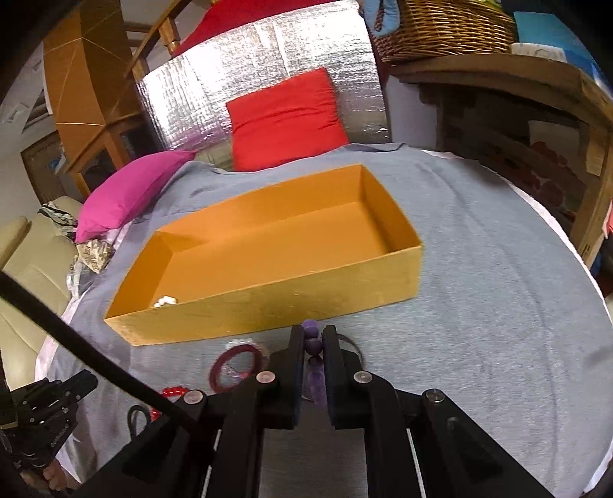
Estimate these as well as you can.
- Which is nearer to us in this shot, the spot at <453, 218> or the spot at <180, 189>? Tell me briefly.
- Looks like the spot at <453, 218>.
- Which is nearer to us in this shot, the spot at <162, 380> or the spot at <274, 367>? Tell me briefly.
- Looks like the spot at <274, 367>.
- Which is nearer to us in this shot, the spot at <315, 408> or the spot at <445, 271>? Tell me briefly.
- Looks like the spot at <315, 408>.
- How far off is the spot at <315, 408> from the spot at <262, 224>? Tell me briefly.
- Roughly 284 mm in a straight line.
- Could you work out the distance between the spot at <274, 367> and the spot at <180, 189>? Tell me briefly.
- 661 mm or so.
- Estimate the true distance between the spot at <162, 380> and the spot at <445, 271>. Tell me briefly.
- Roughly 329 mm in a straight line.
